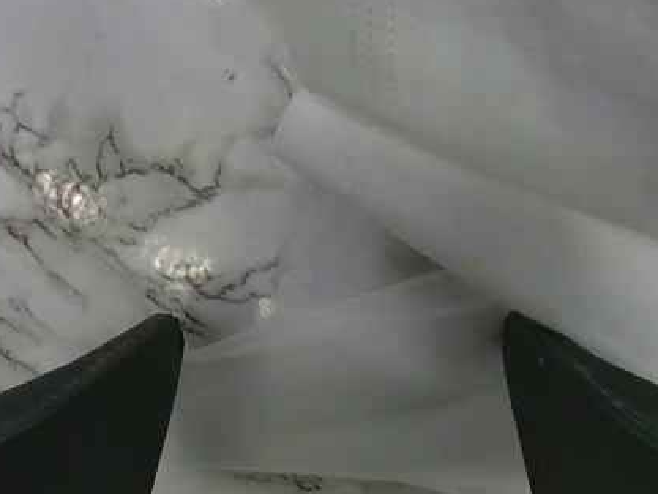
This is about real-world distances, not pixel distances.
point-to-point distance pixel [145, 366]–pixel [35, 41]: 86mm
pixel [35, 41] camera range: 155mm
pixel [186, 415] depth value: 166mm
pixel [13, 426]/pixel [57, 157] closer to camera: Pixel [13, 426]
